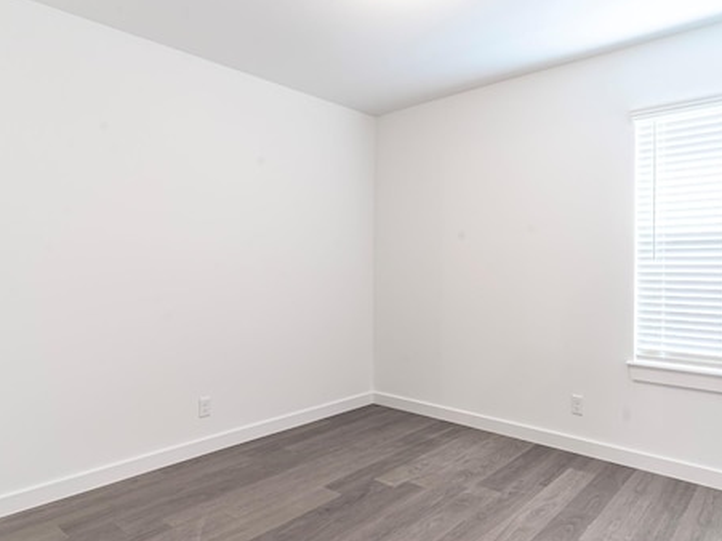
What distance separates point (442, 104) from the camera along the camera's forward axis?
157 inches

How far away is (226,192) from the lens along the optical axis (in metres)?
3.57

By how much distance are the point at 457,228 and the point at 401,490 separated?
206 centimetres

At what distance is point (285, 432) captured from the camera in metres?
3.82

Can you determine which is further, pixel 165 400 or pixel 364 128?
pixel 364 128

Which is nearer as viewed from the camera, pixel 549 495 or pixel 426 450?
pixel 549 495

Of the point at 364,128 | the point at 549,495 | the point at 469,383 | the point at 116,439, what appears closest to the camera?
the point at 549,495

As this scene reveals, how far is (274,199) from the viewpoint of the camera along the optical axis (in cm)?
386

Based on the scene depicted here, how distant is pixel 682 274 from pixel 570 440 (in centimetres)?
133

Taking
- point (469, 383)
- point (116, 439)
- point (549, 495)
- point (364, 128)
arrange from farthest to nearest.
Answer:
1. point (364, 128)
2. point (469, 383)
3. point (116, 439)
4. point (549, 495)

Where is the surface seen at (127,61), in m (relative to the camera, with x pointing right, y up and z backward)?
(-1.38, 1.25, -3.10)

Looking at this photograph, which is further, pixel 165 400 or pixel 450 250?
pixel 450 250

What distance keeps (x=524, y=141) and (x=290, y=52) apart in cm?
172

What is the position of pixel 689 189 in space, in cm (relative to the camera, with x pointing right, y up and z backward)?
(194, 48, -264)

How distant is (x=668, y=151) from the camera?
2.72m

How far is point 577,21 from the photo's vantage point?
102 inches

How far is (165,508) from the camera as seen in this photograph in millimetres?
2689

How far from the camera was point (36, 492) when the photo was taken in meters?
2.78

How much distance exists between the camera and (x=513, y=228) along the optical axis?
138 inches

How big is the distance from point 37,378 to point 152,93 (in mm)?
1782

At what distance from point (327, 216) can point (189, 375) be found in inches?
65.6

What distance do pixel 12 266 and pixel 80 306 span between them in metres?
0.38

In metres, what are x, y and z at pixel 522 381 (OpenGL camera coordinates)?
(1.20, -0.82, -3.45)
